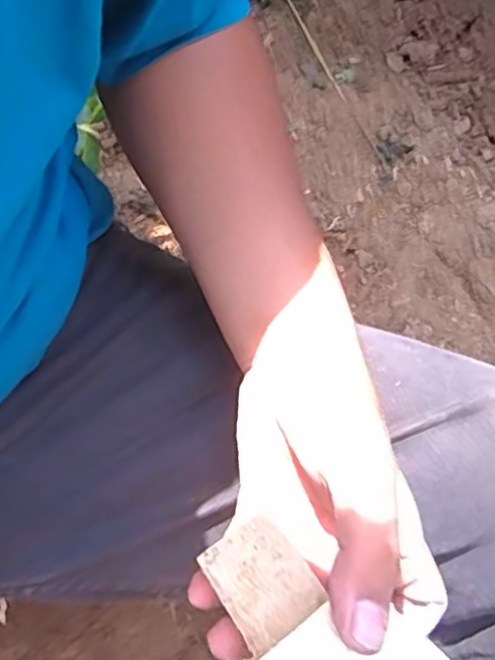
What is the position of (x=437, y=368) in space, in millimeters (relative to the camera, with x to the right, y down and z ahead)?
(114, 22, 414)

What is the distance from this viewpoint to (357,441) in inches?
10.65

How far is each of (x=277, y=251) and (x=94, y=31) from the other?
13.2cm

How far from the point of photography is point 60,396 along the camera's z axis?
347 mm

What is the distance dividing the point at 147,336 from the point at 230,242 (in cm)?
8.6

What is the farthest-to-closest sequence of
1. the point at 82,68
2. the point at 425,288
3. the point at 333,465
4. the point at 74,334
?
the point at 425,288, the point at 74,334, the point at 333,465, the point at 82,68

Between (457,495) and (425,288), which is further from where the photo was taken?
(425,288)

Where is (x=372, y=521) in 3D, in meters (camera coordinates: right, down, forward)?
(0.043, 0.067, 0.241)

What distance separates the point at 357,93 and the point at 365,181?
0.09 m

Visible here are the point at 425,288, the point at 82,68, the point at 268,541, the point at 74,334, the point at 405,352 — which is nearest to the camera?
the point at 82,68

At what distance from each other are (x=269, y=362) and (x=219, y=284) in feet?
0.15

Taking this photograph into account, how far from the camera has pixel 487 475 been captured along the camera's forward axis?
384mm

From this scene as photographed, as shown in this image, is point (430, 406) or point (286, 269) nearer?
point (286, 269)

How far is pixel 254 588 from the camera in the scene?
0.28 metres

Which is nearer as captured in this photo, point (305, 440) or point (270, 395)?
point (305, 440)

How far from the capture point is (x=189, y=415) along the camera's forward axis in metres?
0.36

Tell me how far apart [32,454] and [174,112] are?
0.617ft

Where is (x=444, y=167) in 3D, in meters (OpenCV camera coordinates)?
(0.205, -0.172, 0.703)

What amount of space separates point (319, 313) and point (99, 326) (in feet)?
0.43

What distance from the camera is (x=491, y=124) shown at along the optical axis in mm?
727

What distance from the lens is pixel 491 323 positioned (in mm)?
683

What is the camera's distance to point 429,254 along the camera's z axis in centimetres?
68.5

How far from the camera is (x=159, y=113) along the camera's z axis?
1.074 ft
